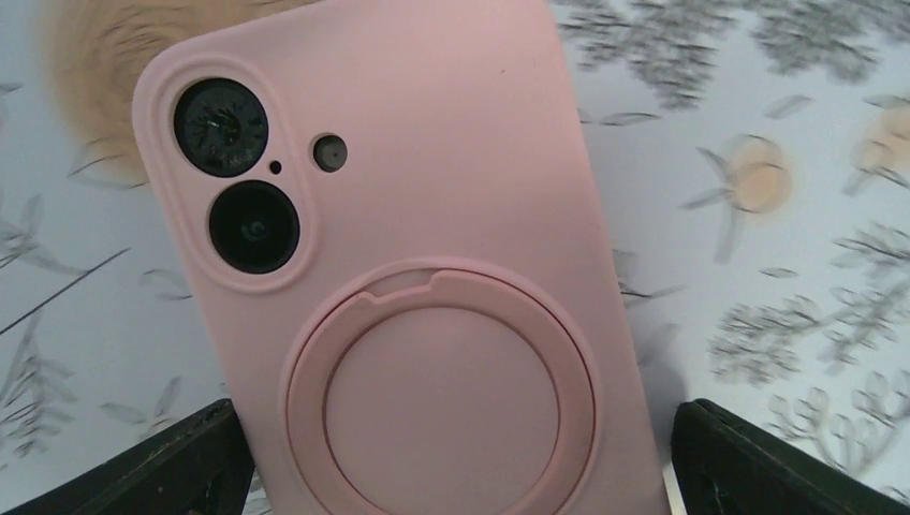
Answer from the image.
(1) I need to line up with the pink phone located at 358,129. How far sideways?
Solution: 18mm to the left
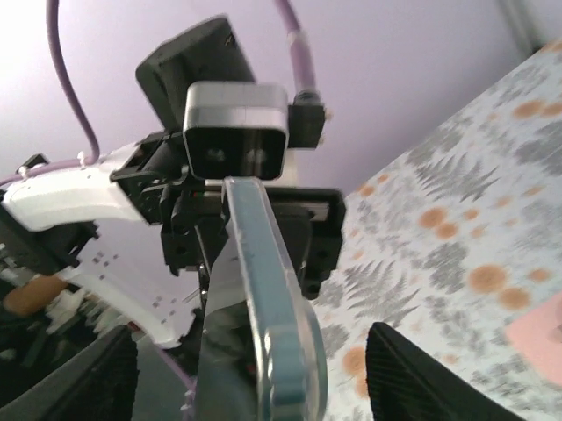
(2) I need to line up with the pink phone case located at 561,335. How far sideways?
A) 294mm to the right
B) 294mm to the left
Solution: A
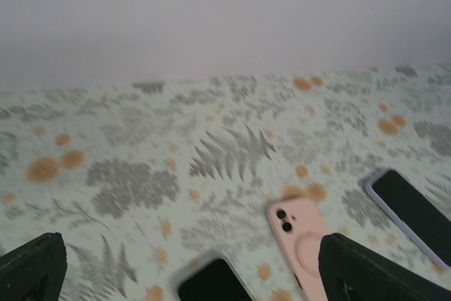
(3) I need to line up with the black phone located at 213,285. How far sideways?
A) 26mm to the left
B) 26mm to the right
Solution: B
